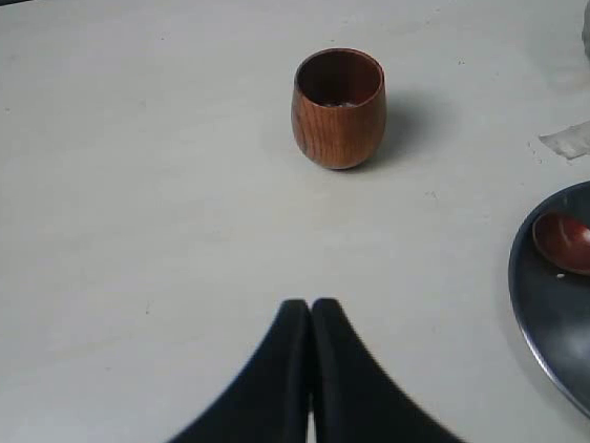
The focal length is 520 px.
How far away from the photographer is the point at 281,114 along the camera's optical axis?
46.2 centimetres

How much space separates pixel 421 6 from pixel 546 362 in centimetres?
37.9

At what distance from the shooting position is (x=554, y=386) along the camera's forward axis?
1.081 ft

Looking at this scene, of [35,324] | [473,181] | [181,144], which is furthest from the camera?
[181,144]

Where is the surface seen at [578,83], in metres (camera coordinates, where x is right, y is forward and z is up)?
(0.260, 0.469, 0.126)

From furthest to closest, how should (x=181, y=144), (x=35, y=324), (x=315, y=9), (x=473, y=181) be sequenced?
(x=315, y=9)
(x=181, y=144)
(x=473, y=181)
(x=35, y=324)

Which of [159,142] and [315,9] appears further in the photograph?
[315,9]

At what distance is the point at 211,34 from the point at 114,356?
0.331 metres

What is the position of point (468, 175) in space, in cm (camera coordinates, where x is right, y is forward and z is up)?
(14.2, 41.9, 3.7)

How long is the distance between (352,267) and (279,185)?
0.093m

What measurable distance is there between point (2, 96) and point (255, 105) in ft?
0.774

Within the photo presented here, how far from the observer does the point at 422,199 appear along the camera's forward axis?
1.340 feet

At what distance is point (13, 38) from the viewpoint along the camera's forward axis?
529 millimetres

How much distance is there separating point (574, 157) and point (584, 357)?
17.5 cm

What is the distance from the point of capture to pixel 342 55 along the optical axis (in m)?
0.391

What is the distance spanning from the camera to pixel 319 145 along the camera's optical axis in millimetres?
388

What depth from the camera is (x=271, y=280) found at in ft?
1.235

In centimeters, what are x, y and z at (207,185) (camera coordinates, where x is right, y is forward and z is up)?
(-7.2, 42.3, 3.0)

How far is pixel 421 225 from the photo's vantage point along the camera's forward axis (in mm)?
396

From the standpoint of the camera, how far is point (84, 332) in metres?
0.361

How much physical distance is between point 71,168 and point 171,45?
0.544 feet

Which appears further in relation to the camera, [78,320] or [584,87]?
[584,87]
